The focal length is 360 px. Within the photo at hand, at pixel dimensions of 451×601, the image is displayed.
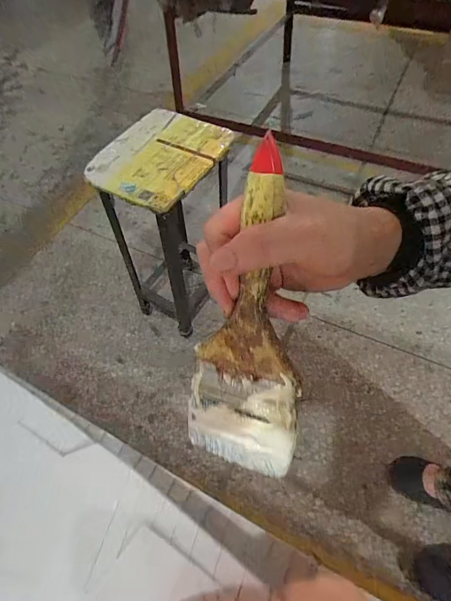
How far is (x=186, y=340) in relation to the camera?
3.642 ft

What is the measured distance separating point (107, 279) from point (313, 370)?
0.748 metres

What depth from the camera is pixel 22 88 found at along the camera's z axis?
1.839 m

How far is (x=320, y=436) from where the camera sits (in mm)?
956

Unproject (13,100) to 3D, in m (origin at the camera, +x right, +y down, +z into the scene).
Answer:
(-1.108, -1.043, 1.871)

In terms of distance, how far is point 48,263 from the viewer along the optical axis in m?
1.272

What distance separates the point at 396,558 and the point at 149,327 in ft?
2.850

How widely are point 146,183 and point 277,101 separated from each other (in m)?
1.366

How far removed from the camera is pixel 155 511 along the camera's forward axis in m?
0.212

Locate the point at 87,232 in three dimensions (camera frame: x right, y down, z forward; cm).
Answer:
(-51.7, -25.3, 134.4)

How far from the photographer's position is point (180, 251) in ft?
3.752

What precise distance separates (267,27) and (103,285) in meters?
1.793

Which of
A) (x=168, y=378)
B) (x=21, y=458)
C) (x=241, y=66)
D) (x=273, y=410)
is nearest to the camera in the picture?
(x=273, y=410)

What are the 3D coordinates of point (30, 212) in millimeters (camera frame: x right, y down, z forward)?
(-745, -336, 1373)

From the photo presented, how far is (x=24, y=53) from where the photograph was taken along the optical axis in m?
1.748

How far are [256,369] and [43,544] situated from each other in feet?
0.597

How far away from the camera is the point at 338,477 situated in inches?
35.57

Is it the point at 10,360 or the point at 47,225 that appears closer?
the point at 10,360

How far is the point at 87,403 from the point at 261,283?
3.053 feet

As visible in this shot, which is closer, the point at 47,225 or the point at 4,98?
the point at 47,225

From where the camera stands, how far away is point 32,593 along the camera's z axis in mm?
226

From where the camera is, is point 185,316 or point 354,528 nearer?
point 354,528

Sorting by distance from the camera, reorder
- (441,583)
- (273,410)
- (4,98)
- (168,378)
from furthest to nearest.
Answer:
(4,98) > (168,378) > (441,583) > (273,410)
